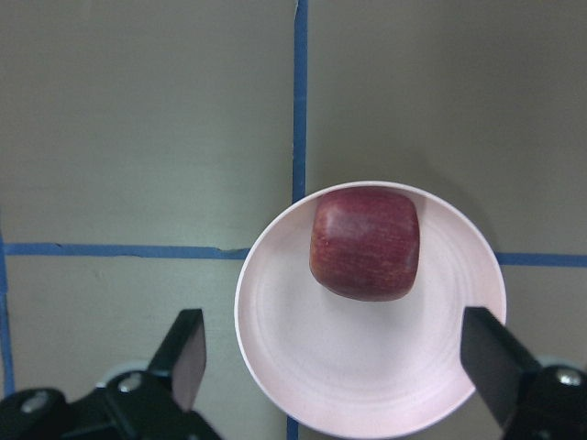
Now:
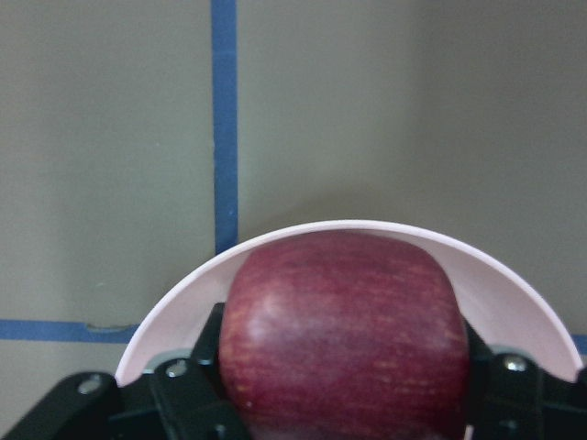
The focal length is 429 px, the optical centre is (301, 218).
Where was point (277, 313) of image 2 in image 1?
[337, 212]
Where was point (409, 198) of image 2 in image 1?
[398, 174]
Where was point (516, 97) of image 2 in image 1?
[454, 119]
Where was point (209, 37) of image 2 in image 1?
[292, 90]
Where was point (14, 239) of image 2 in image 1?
[181, 199]
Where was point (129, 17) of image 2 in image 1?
[251, 81]
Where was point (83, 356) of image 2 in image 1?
[215, 267]
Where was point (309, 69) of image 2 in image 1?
[344, 106]
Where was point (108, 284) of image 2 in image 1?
[232, 224]
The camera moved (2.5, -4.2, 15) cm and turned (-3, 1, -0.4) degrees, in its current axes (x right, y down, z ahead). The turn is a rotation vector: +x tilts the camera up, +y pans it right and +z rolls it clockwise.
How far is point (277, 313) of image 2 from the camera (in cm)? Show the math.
Match in image 1: (337, 212)
Lens distortion: small
Corrected for the turn = (337, 212) rotated by (3, -1, 0.4) degrees = (330, 190)
Shift in y = 190 - 313 = -123 px
Pixels from centre = 190 - 218 = -28 px
Depth = (focal length * move down - pixels from centre * move ahead) / shift = (429 * (-4.2) - (-28) * 15) / (-123) = (-1801.8 - (-420)) / (-123) = -1381.8 / (-123) = 11.2 cm
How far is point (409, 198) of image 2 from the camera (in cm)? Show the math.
Match in image 1: (398, 174)
Lens distortion: small
Corrected for the turn = (398, 174) rotated by (3, -1, 0.4) degrees = (391, 152)
Shift in y = 152 - 198 = -46 px
Pixels from centre = 152 - 218 = -66 px
Depth = (focal length * move down - pixels from centre * move ahead) / shift = (429 * (-4.2) - (-66) * 15) / (-46) = (-1801.8 - (-990)) / (-46) = -811.8 / (-46) = 17.6 cm
